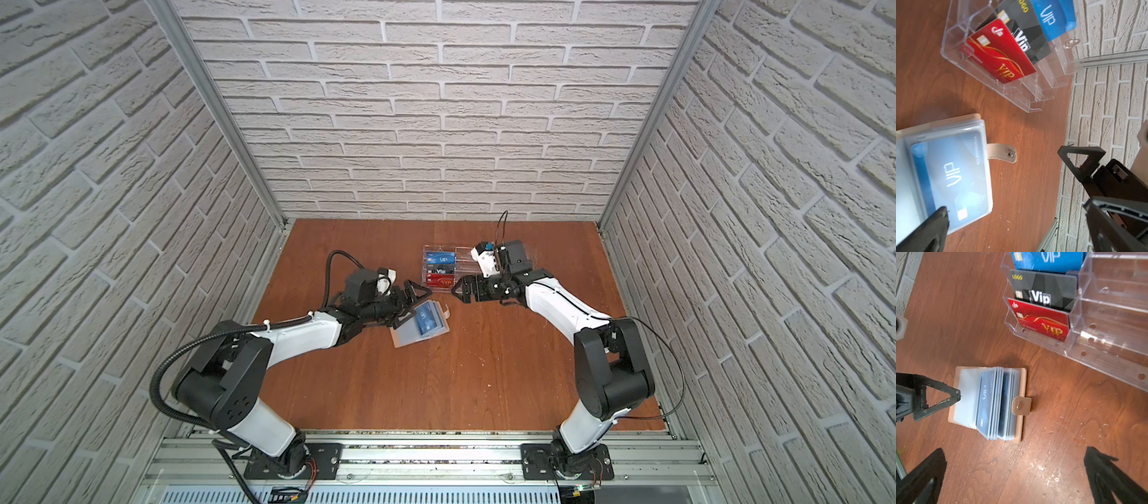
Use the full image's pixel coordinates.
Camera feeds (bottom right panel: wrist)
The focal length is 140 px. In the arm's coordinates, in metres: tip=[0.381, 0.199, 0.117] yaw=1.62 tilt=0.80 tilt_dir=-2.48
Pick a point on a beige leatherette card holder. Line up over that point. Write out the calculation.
Beige leatherette card holder: pixel (1022, 383)
Going straight down, the gripper lands at: (1058, 429)
Error right in the picture ≈ -0.051 m
Error up in the picture ≈ 0.060 m
Picture right, in the arm's axes = (cos(yaw), sin(yaw)) = (cos(1.62), sin(1.62)) = (-0.049, 0.999)
Picture up, in the arm's axes = (-sin(yaw), cos(yaw)) = (-0.999, -0.049)
Move = error right × picture right + error up × picture up = -0.051 × (-0.049, 0.999) + 0.060 × (-0.999, -0.049) = (-0.057, -0.054) m
Goal = tip + move = (0.381, 0.199) + (-0.057, -0.054) = (0.324, 0.145) m
Distance to move = √((-0.057)² + (-0.054)²) = 0.079 m
Lined up before moving (within 0.02 m)? 0.079 ≥ 0.02, so no
